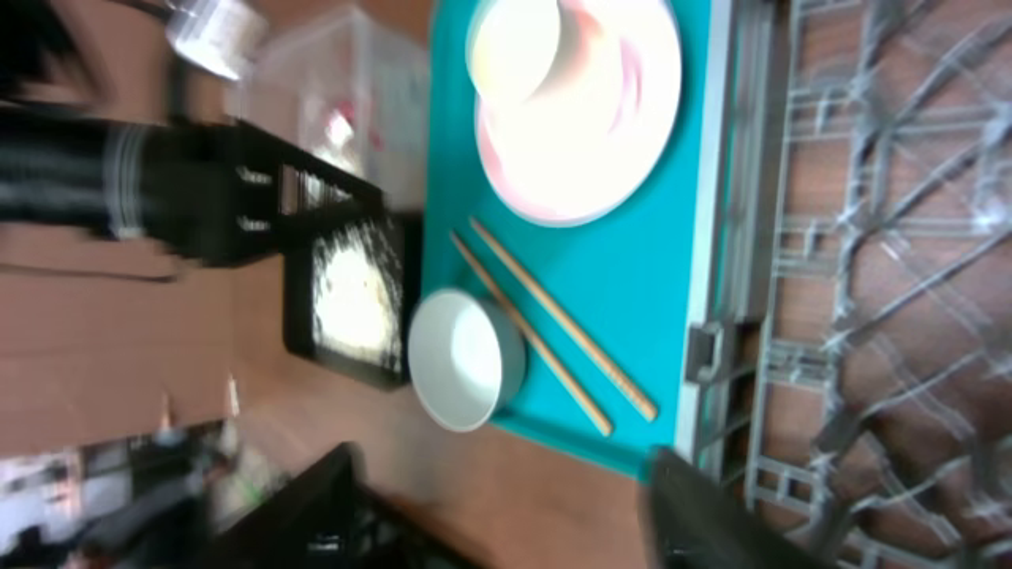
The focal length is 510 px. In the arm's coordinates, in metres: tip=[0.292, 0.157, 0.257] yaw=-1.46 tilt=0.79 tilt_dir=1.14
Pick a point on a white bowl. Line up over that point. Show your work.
White bowl: pixel (465, 342)
Spot straight below the gripper: (809, 323)
Offset right in the image ~ -0.287 m
Offset up in the image ~ -0.044 m
Image right, in the arm's axes = (cos(yaw), sin(yaw)) = (cos(-1.46), sin(-1.46)) = (0.111, -0.994)
Image up, in the arm's axes = (-sin(yaw), cos(yaw)) = (0.994, 0.111)
Move = offset right * image right + offset up * image up = -0.287 * (0.111, -0.994) + (-0.044) * (0.994, 0.111) = (-0.076, 0.280) m
New position = tip + move = (0.292, 0.157) + (-0.076, 0.280) = (0.216, 0.437) m
Length of the move = sqrt((-0.076)**2 + 0.280**2) = 0.290 m
Lined up before the move (within 0.02 m)? 0.290 >= 0.02, so no
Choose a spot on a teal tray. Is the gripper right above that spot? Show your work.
Teal tray: pixel (609, 266)
Spot straight below the gripper: (809, 323)
Offset right in the image ~ -0.134 m
Offset up in the image ~ 0.032 m
Image right, in the arm's axes = (cos(yaw), sin(yaw)) = (cos(-1.46), sin(-1.46)) = (0.111, -0.994)
Image up, in the arm's axes = (-sin(yaw), cos(yaw)) = (0.994, 0.111)
Move = offset right * image right + offset up * image up = -0.134 * (0.111, -0.994) + 0.032 * (0.994, 0.111) = (0.017, 0.137) m
New position = tip + move = (0.292, 0.157) + (0.017, 0.137) = (0.309, 0.294) m
Length of the move = sqrt(0.017**2 + 0.137**2) = 0.138 m
Lined up (within 0.02 m)? 0.138 >= 0.02, so no
